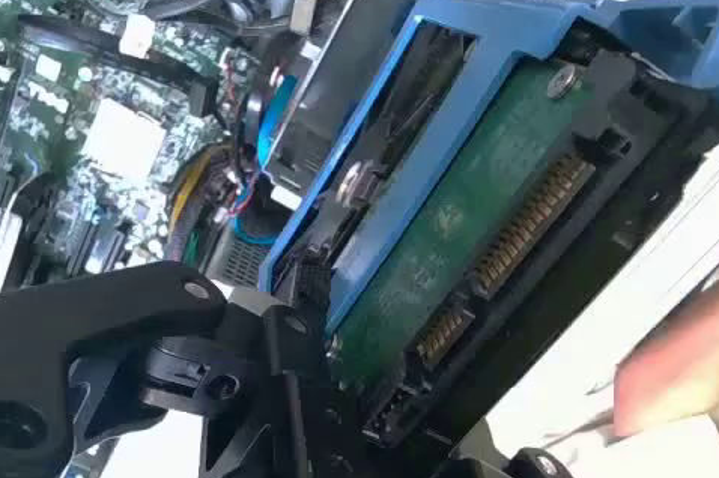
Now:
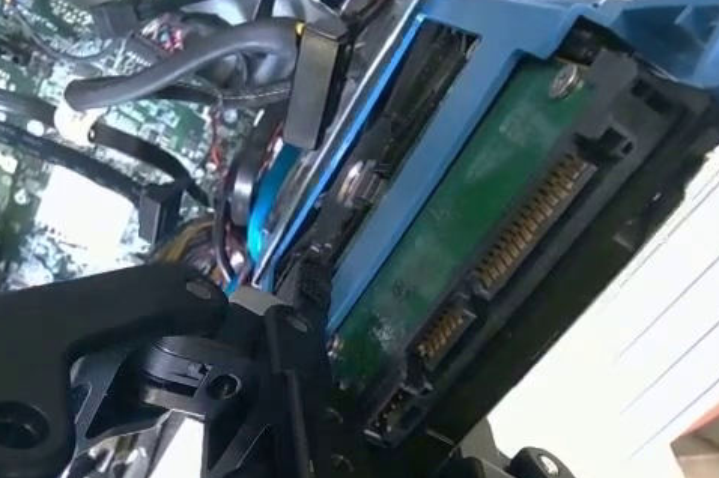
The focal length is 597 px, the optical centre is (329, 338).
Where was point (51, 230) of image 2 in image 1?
[95, 161]
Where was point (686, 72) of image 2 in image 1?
on the gripper
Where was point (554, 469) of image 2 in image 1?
on the gripper
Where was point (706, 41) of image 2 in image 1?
on the gripper
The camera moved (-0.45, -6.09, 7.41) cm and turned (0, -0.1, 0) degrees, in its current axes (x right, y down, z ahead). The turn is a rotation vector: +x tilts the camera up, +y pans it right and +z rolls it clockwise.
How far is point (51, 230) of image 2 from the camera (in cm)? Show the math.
Match in image 1: (95, 161)
Lens distortion: small
Without the rotation = (95, 161) rotated by (0, 0.1, 0) degrees = (96, 161)
Disparity in y = 161 − 230 = -69 px
Pixels from centre = 161 − 338 = -177 px
Depth = (focal length × move down − pixels from centre × move ahead) / disparity = (597 × (-6.09) − (-177) × 7.41) / (-69) = (-3635.73 − (-1311.57)) / (-69) = -2324.16 / (-69) = 33.7 cm
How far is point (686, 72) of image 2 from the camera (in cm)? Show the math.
Match in image 1: it moves with the camera, so can't triangulate
Depth by eye ≈ 7.8 cm
